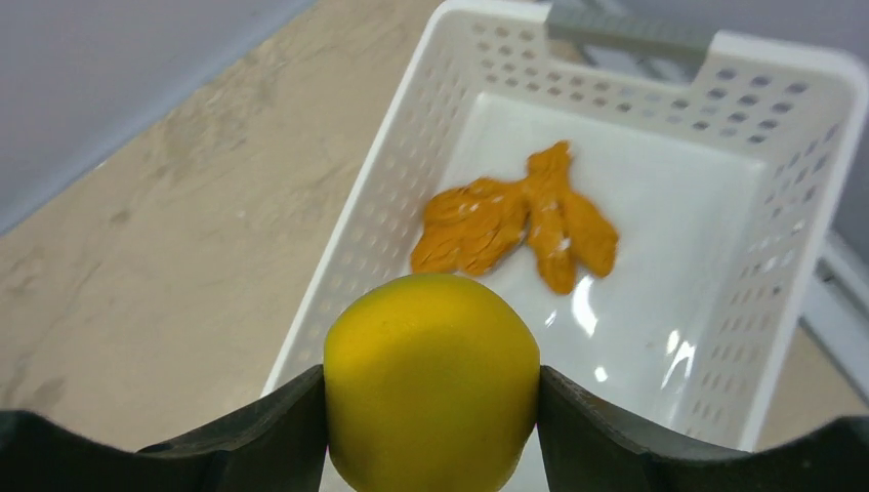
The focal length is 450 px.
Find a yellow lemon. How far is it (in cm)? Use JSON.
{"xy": [432, 354], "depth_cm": 11.0}
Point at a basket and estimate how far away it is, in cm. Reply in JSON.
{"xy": [713, 161], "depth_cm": 26.3}
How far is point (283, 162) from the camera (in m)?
0.36
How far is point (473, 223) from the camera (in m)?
0.28
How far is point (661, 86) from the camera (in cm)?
23.6
